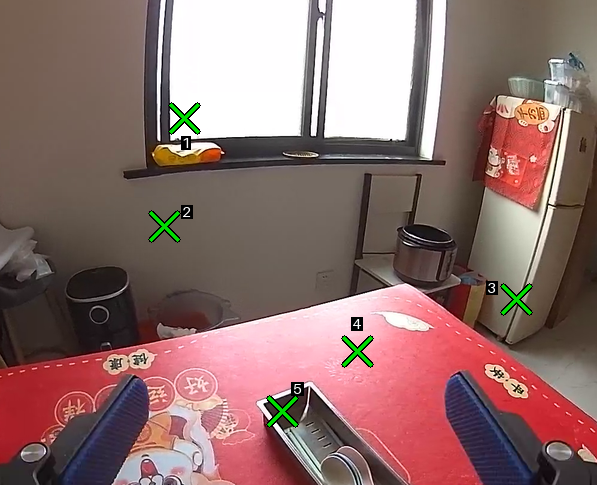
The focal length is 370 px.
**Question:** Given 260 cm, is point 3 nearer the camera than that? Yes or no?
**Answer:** yes

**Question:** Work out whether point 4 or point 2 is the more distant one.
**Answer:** Point 2 is further.

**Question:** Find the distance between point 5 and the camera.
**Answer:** Around 52 cm.

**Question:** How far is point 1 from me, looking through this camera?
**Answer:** It's roughly 133 cm from the lens.

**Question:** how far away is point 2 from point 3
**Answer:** Straight line: 181 cm.

